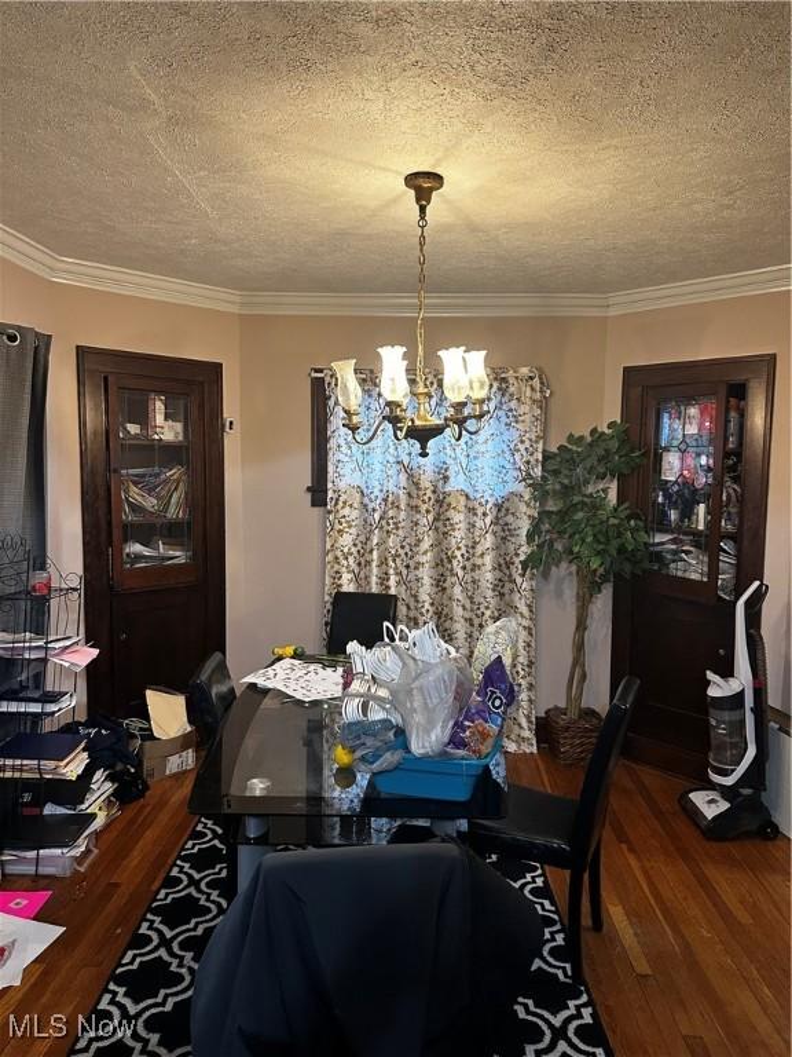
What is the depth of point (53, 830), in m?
2.766
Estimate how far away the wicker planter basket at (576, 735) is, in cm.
379.7
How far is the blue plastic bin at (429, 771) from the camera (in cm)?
194.0
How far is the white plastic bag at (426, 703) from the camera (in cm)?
191.3
